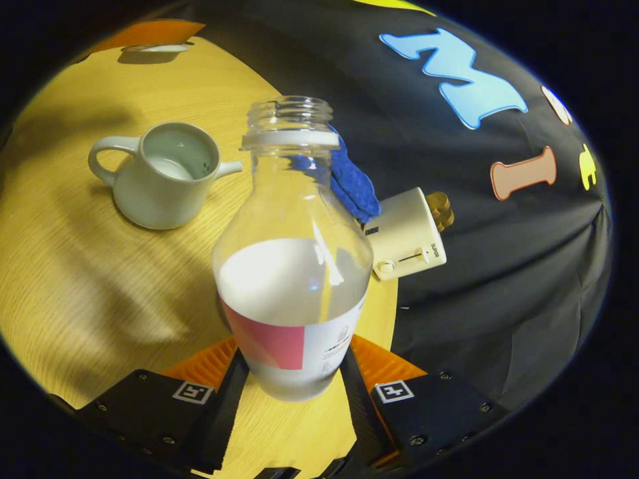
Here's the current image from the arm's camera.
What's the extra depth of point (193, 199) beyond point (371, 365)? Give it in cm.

The gap is 4.9 cm.

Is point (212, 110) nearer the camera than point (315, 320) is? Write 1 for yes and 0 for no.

0

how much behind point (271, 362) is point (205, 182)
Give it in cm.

By about 5.3 cm.

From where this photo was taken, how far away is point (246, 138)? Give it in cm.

Around 6.4 cm.

